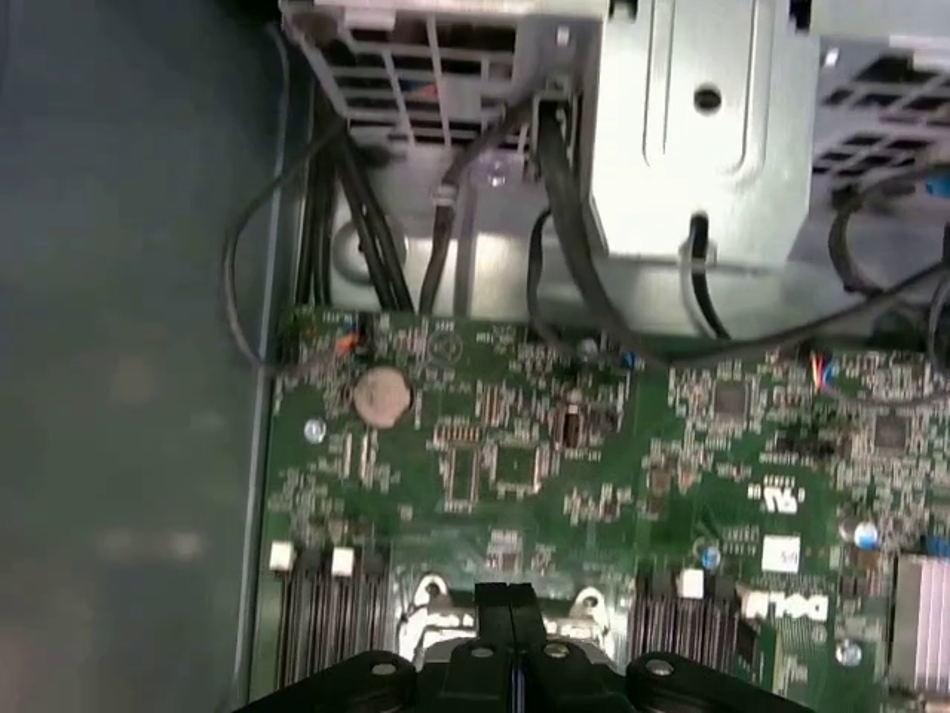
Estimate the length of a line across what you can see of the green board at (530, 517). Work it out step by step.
Physical size ≈ 23.3 cm
Opposite edges: (264, 501), (917, 542)
Size in pixels = √((917 - 264)² + (542 - 501)²) = 654 px
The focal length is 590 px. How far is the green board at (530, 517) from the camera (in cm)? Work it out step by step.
Depth = focal length × physical size / size in pixels = 590 × 23.3 / 654 = 21.0 cm
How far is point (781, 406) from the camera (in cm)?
20.8
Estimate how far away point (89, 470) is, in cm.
11.1
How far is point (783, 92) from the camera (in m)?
0.13
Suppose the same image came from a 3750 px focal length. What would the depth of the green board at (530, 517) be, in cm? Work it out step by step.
Depth = focal length × physical size / size in pixels = 3750 × 23.3 / 654 = 133.6 cm
